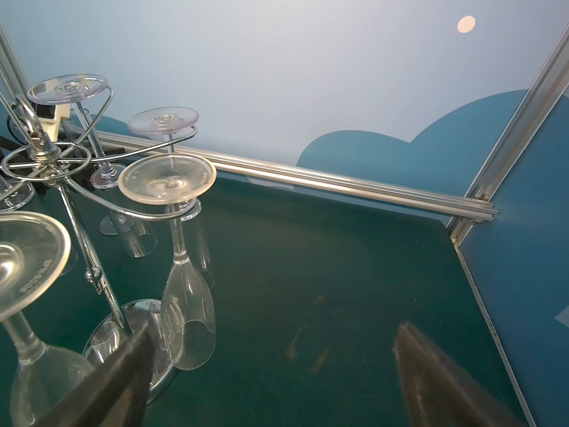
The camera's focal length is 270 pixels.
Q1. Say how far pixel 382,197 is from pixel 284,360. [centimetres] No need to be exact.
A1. 40

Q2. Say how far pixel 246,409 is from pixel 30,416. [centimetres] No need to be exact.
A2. 26

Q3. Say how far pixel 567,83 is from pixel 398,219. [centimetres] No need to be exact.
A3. 37

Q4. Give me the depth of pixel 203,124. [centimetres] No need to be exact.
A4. 65

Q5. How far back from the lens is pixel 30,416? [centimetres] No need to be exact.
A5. 19

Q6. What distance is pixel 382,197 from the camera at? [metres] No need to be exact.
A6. 0.65

